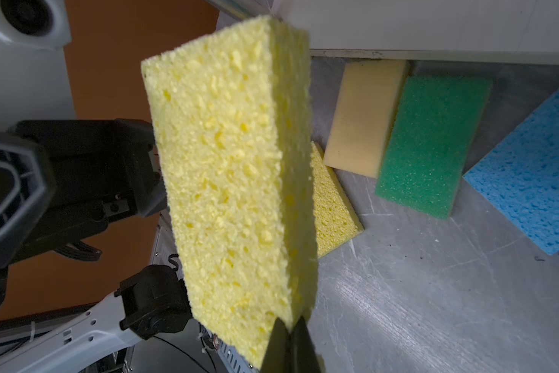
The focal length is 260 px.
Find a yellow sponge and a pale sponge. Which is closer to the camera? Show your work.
Yellow sponge: at (335, 216), depth ≈ 29.7 cm
Pale sponge: at (226, 87), depth ≈ 7.3 cm
Depths: 7.3 < 29.7
Closer to the camera: pale sponge
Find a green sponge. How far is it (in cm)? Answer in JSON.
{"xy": [441, 102], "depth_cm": 22.7}
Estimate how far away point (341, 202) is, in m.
0.293
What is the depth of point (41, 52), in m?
0.148
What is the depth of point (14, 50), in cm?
13.9
